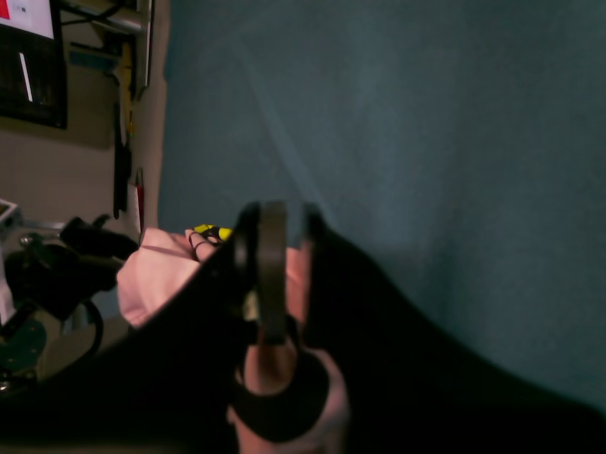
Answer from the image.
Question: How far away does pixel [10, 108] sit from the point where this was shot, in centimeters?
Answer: It's roughly 89.9 centimeters from the lens.

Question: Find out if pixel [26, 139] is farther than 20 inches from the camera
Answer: Yep

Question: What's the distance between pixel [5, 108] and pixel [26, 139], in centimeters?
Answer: That's roughly 36.3 centimeters.

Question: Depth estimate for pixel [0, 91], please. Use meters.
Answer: Depth: 0.853 meters.

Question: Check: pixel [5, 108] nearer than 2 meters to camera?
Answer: Yep

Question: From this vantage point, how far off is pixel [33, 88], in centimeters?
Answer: 86.6 centimeters from the camera.

